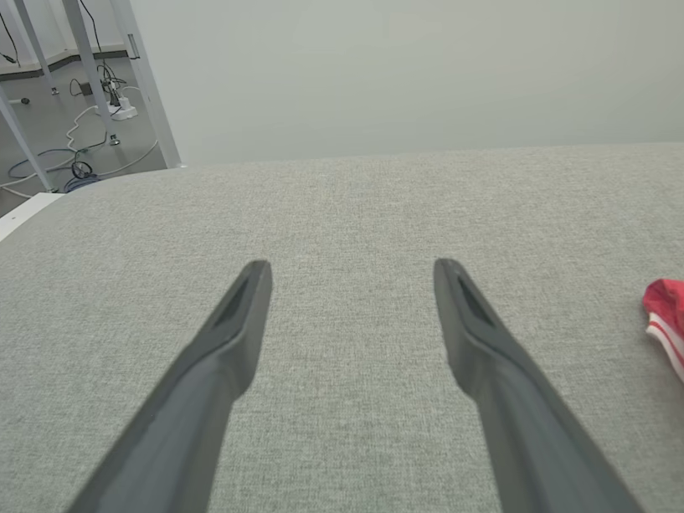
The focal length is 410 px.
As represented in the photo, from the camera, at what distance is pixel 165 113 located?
66.2cm

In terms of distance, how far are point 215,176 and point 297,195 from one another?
0.113 metres

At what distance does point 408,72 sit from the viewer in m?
0.603

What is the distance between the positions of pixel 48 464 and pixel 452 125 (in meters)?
0.644

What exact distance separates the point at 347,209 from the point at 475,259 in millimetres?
110

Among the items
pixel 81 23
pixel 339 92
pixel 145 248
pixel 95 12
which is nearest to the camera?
pixel 145 248

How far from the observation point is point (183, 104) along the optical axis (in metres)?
0.651

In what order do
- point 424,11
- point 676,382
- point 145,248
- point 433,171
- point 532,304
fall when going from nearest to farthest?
point 676,382
point 532,304
point 145,248
point 433,171
point 424,11

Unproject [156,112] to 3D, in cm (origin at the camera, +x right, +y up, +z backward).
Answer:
(-30.5, 23.9, -66.0)

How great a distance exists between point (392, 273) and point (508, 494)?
20.0cm

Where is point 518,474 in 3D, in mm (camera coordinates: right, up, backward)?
(27, -34, -63)

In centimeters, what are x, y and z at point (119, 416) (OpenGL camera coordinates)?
(-11.3, -8.2, -20.6)

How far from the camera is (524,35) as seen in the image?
56.4cm

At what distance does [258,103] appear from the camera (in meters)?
0.643

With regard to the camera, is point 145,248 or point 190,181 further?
point 190,181

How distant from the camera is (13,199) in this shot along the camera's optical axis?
1227 mm

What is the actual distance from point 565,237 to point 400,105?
428mm

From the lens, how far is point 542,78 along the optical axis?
0.600m

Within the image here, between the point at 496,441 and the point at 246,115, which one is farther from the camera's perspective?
the point at 246,115

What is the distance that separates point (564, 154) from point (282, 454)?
377 millimetres

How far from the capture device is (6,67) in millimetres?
2280

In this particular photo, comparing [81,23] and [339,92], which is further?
[81,23]

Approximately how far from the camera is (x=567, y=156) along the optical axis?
392 millimetres
